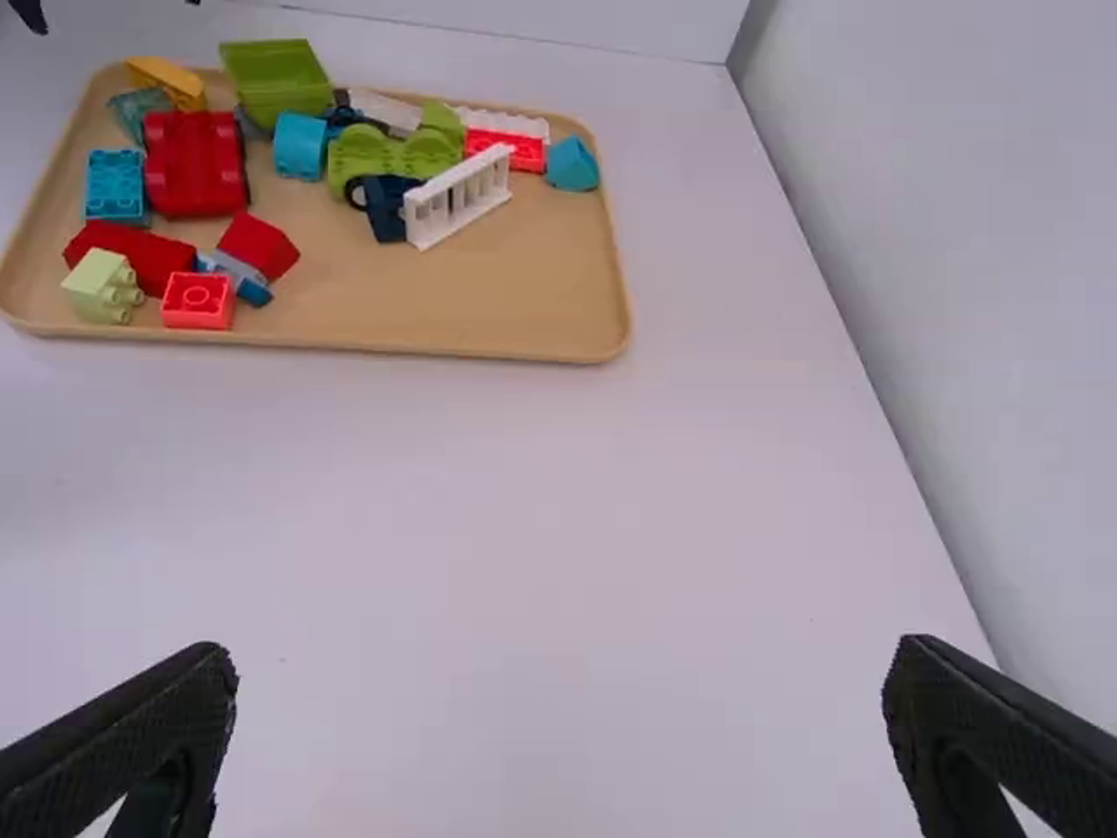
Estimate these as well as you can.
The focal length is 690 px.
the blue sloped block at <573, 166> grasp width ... 4cm
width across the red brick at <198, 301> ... 4cm
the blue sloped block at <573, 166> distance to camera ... 53cm
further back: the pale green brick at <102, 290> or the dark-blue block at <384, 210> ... the dark-blue block
